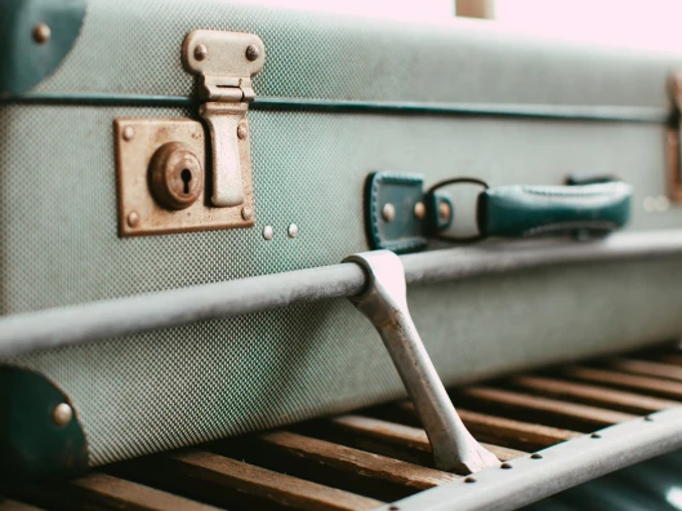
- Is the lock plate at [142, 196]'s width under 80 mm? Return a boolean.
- True
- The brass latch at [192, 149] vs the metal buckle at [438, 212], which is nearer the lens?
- The brass latch.
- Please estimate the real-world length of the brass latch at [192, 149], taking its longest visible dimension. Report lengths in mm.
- Approx. 79 mm.
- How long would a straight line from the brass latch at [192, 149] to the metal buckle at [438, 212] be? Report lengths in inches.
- Approx. 5.3 in.
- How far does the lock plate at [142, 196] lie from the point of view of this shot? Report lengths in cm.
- Approx. 54.3 cm.
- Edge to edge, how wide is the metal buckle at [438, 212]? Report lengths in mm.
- Approx. 28 mm.
